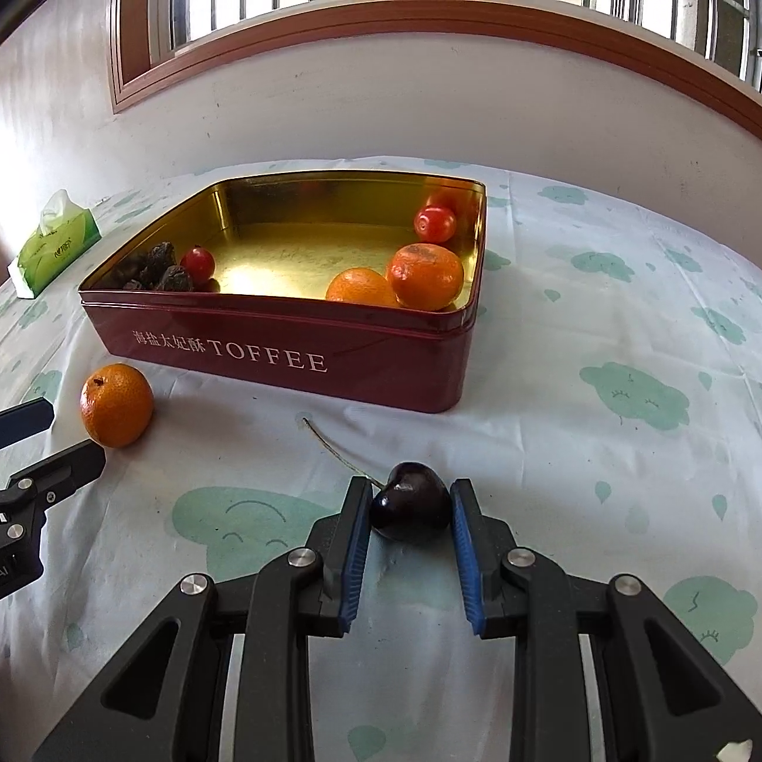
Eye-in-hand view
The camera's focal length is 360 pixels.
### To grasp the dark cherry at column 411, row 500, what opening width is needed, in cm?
It measures about 2.5 cm.

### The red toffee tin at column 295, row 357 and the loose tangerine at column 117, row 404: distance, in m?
Looks like 0.091 m.

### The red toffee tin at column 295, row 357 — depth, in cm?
Estimated at 14.4 cm.

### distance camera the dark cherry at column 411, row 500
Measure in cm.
Approximately 10.8 cm.

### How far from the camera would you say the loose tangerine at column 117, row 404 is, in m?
I'd estimate 0.126 m.

